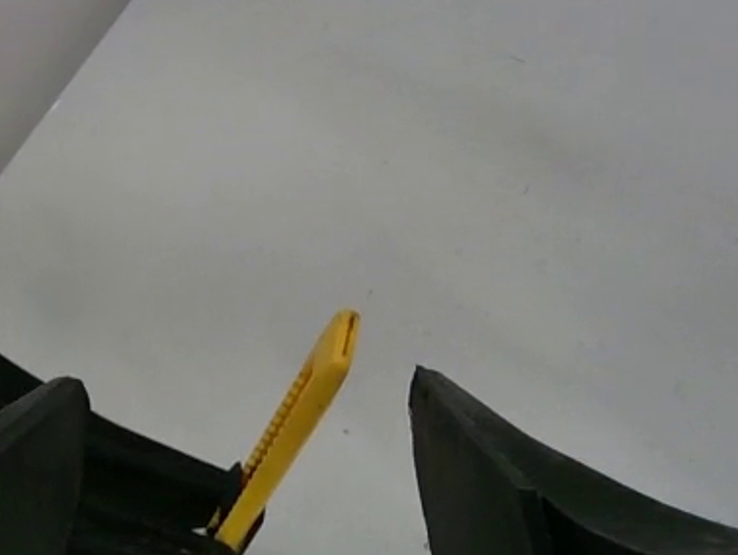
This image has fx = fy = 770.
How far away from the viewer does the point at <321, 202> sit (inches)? around 17.7 inches
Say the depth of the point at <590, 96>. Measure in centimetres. around 38.9 centimetres
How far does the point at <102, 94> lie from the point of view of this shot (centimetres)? around 62.7 centimetres
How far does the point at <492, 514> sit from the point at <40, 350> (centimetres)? around 50.1 centimetres
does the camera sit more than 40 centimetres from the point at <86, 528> no
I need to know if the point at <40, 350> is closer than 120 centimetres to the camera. yes
